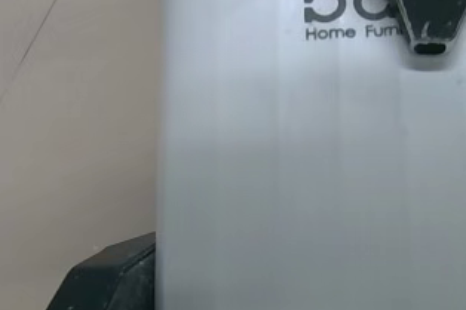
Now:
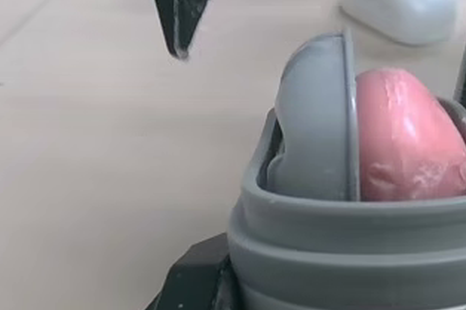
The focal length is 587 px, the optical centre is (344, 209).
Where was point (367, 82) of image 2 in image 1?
moved
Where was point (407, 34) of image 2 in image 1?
out of view
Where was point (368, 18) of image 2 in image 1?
out of view
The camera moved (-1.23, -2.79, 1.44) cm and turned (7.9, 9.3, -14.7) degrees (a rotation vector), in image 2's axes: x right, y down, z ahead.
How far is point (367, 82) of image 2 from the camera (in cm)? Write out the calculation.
Match in image 1: it moved, so can't triangulate
Depth by eye ≈ 8.3 cm
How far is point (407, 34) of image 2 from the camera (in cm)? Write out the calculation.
Match in image 1: out of view, so can't triangulate
Depth by eye ≈ 30.4 cm
